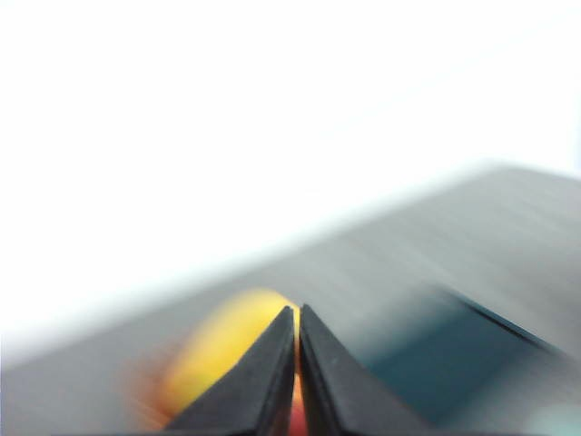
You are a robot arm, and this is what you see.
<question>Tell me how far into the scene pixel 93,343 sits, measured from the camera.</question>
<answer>631 millimeters</answer>
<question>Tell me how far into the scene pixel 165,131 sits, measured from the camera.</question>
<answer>689 millimeters</answer>
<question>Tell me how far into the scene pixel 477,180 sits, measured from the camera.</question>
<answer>1030 millimeters</answer>
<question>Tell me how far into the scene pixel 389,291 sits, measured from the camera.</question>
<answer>670 millimeters</answer>
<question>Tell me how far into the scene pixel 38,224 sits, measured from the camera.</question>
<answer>627 millimeters</answer>
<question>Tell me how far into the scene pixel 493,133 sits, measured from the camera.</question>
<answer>1074 millimeters</answer>
